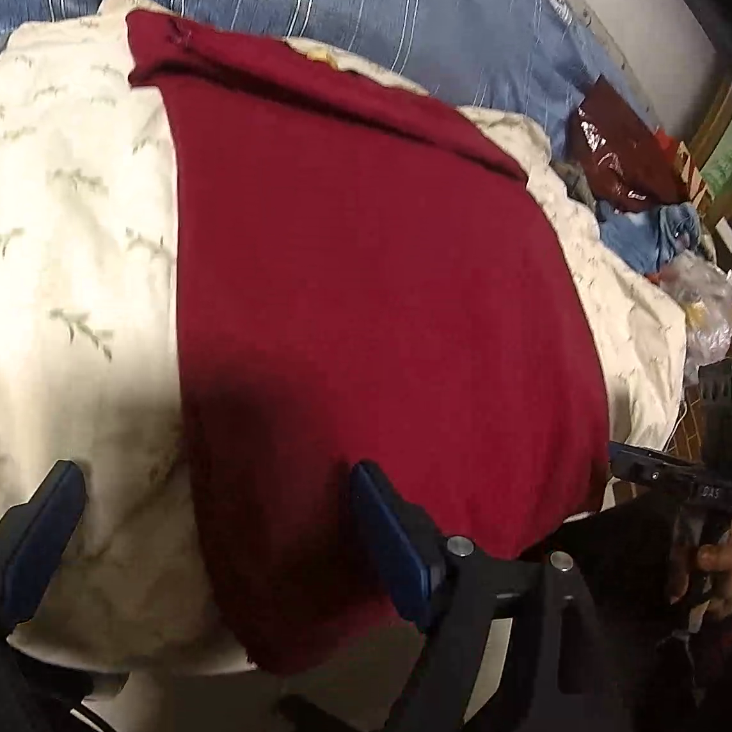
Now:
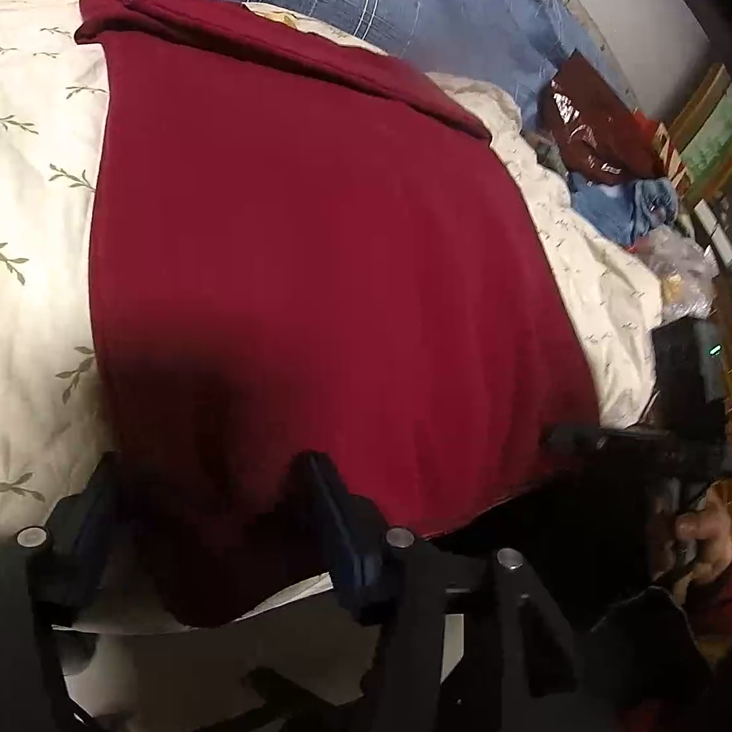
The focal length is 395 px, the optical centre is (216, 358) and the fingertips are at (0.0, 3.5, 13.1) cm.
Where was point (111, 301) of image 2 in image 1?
[199, 378]
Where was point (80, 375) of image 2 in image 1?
[169, 452]
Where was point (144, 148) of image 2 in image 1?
[218, 213]
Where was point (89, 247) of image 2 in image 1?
[176, 322]
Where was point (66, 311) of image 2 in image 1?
[155, 388]
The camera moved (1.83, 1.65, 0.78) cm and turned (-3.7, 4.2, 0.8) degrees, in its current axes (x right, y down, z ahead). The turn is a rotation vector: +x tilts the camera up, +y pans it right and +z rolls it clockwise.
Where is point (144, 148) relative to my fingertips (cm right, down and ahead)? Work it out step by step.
Same point in image 1: (218, 213)
Lens distortion: too large to triangulate
Depth ≈ 14.5 cm
Right of the camera ≈ -3.0 cm
Down from the camera ≈ -8.7 cm
Offset = (right, down, depth) - fingertips = (-3.0, -8.7, 14.5) - (0.0, 3.5, 13.1) = (-3.0, -12.2, 1.4) cm
Between the fingers? no
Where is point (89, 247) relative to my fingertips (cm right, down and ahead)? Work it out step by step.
Same point in image 1: (176, 322)
Lens distortion: too large to triangulate
Depth ≈ 12.2 cm
Right of the camera ≈ -4.2 cm
Down from the camera ≈ -3.7 cm
Offset = (right, down, depth) - fingertips = (-4.2, -3.7, 12.2) - (0.0, 3.5, 13.1) = (-4.2, -7.2, -0.9) cm
Between the fingers? no
